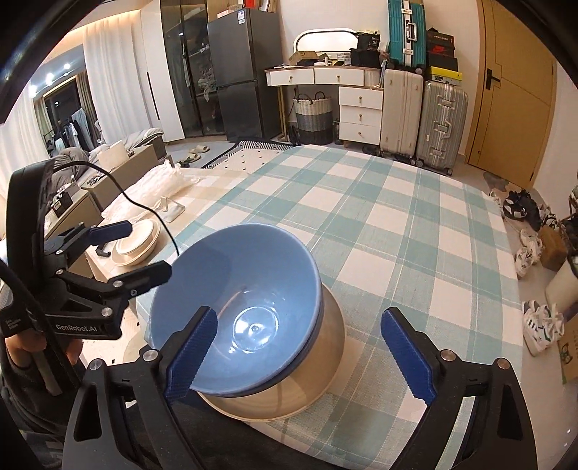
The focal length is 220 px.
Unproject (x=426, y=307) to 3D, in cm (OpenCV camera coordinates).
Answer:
(16.6, 7.5, 25.0)

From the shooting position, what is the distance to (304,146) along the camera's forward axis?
0.645 meters

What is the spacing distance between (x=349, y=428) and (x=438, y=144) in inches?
65.90

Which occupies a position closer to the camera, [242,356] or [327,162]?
[242,356]

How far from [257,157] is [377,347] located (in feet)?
5.604

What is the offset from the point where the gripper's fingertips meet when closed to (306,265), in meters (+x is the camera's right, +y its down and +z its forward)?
(0.004, -0.025, 0.044)

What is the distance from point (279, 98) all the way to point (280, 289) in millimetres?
2040

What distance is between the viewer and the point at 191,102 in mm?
1879

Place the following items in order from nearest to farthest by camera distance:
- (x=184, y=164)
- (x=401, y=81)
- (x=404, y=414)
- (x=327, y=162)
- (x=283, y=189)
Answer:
(x=404, y=414)
(x=283, y=189)
(x=327, y=162)
(x=401, y=81)
(x=184, y=164)

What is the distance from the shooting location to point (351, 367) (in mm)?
212

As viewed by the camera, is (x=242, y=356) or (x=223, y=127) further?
(x=223, y=127)

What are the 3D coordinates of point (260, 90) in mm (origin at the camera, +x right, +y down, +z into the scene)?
(-329, -1367, 1524)

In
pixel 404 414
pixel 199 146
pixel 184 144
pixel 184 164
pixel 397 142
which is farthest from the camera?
pixel 184 144

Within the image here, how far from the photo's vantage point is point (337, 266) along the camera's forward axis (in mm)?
309

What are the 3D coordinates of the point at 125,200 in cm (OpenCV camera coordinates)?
(-59.1, -16.9, 57.5)

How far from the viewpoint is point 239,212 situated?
1.385 ft

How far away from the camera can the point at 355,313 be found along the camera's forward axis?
10.11 inches

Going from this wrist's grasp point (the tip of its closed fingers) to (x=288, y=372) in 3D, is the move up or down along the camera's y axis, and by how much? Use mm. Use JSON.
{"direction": "down", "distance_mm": 40}

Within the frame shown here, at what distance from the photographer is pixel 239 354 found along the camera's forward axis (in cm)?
18.8

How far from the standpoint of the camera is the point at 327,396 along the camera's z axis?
0.192 meters

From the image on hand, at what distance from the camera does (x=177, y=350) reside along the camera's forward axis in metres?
0.069

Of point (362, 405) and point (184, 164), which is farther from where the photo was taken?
point (184, 164)

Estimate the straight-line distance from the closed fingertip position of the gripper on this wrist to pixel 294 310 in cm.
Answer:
6.7

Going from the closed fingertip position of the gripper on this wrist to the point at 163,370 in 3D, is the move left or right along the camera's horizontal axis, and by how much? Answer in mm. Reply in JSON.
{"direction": "left", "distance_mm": 49}

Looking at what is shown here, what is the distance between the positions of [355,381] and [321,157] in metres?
0.545

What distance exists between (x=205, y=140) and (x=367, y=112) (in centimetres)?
188.8

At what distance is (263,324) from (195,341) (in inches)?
5.05
